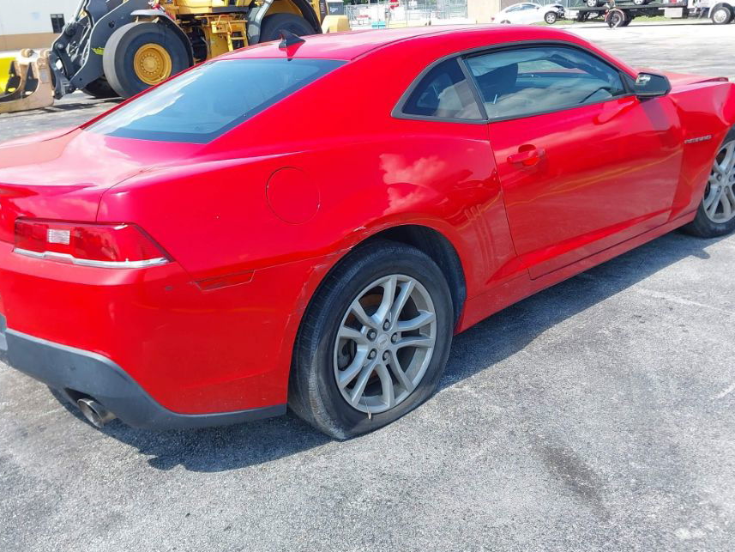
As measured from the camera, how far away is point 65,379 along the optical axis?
7.58 ft

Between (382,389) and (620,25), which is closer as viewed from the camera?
(382,389)

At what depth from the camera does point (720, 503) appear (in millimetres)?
2394

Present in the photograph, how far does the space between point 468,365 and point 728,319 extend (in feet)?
4.76

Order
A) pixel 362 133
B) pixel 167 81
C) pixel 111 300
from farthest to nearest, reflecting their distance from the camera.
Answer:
1. pixel 167 81
2. pixel 362 133
3. pixel 111 300

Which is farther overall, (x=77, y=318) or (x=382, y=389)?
(x=382, y=389)

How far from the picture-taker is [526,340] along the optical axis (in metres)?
3.59

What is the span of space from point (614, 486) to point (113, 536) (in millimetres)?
1687

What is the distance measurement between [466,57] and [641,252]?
2239mm

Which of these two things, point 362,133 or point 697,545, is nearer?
point 697,545

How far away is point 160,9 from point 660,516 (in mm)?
12721

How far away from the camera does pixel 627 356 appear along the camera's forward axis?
3.39m

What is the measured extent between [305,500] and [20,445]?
1.22m

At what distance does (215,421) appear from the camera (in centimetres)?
245

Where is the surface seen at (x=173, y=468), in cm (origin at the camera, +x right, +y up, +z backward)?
(-73, -72, -268)

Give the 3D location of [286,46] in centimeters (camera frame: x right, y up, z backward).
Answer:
(-37, 106, -328)

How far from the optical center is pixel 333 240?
8.13 ft

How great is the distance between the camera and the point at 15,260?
2.34 metres

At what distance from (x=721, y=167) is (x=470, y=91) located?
2.38 metres

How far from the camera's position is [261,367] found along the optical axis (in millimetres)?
2462

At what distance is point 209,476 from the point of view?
8.61 ft

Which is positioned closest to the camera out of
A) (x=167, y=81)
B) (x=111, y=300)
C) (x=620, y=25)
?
(x=111, y=300)

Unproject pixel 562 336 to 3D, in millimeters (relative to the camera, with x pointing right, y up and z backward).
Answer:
(969, -303, -3603)
